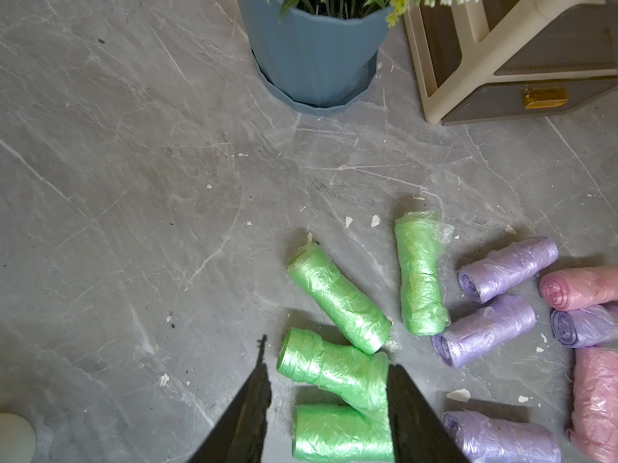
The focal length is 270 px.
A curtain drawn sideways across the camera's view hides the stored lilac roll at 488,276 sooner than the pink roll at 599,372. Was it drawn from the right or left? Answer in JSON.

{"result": "left"}

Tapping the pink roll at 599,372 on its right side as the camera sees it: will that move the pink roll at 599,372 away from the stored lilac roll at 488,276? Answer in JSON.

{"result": "no"}

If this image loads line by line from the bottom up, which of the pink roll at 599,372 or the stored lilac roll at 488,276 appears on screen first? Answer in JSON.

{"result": "the pink roll"}

